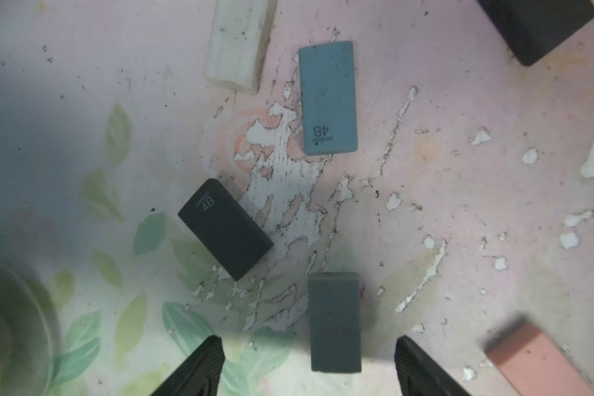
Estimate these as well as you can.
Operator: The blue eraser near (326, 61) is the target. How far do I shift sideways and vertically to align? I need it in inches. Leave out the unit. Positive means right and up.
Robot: 0.3, 3.8
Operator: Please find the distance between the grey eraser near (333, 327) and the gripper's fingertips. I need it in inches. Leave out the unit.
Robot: 0.5
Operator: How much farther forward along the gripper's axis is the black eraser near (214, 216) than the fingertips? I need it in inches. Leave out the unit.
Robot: 1.2
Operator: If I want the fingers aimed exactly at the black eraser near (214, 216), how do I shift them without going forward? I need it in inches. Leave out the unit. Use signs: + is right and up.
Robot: -1.8, 1.4
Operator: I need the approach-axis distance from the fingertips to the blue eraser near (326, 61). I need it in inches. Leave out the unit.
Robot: 2.1
